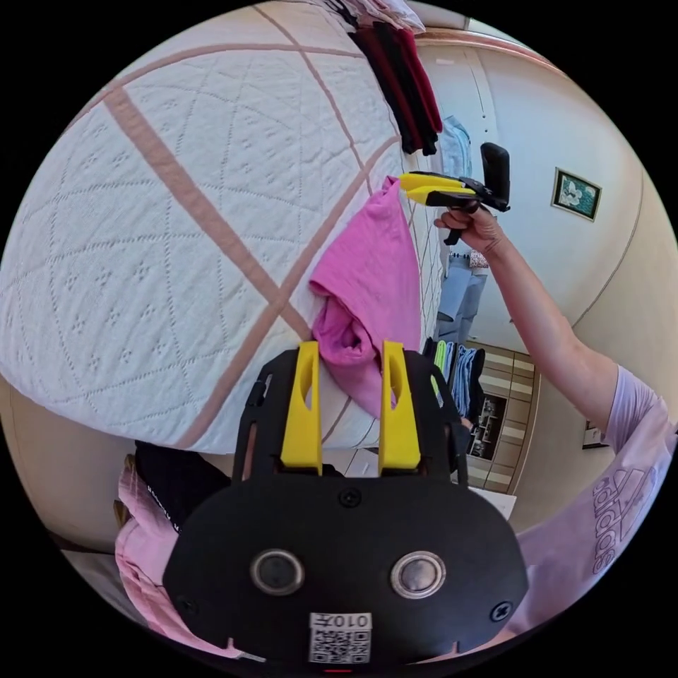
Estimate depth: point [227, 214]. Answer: About 0.082 m.
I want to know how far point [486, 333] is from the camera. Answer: About 3.230 m.
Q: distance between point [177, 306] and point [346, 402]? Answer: About 0.233 m.
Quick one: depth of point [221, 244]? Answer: About 0.085 m.
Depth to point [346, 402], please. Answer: About 0.270 m.
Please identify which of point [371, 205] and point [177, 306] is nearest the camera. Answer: Point [177, 306].
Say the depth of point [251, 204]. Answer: About 0.091 m.
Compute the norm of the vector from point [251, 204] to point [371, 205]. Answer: About 0.142 m.
